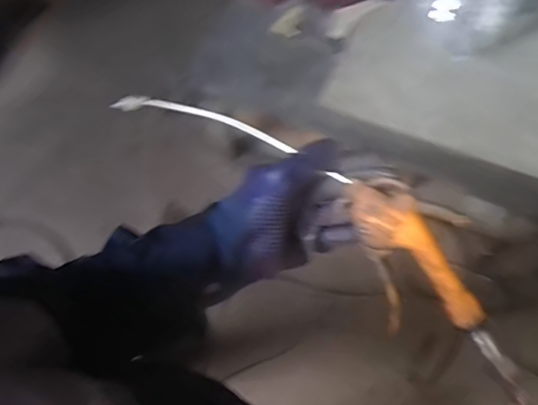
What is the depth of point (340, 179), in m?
0.403
